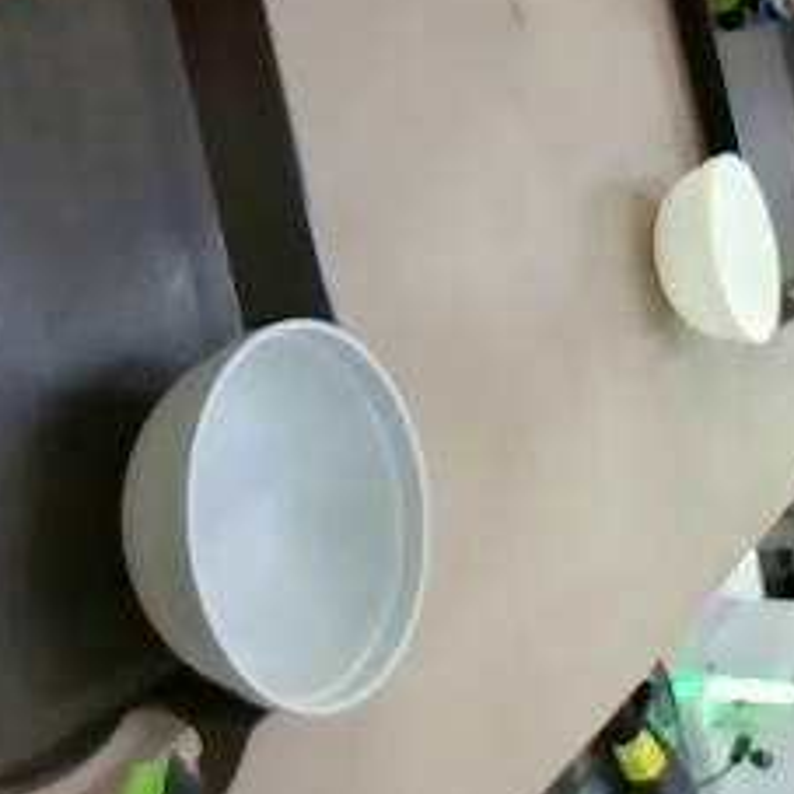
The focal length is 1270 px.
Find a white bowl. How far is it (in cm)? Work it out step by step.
Pixel: (274, 498)
Edge pixels: (276, 327), (276, 708)
Size in the image = 708 - 327 = 381 px
Real size ≈ 11.3 cm
Distance = focal length × real size / size in the image = 1270 × 11.3 / 381 = 37.7 cm
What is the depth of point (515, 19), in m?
0.664
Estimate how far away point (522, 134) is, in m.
0.648
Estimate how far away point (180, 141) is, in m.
0.419
